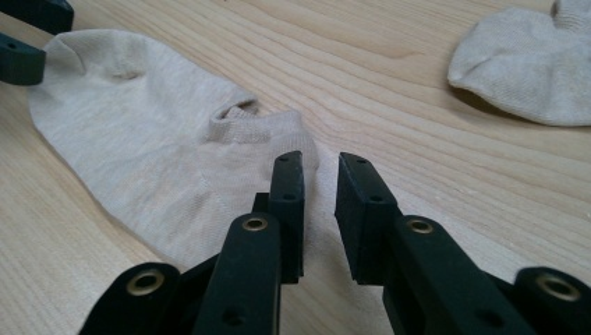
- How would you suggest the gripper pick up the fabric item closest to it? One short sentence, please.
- Pinch a raised fold of the fabric near its cuff and lift it gently so it doesn't slip or stretch.
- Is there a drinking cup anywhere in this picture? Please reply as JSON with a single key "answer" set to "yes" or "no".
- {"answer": "no"}
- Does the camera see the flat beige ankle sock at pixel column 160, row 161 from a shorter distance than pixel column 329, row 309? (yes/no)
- No
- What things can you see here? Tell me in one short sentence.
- I can see two pale socks, a wood-grain surface and dark gripper jaws.
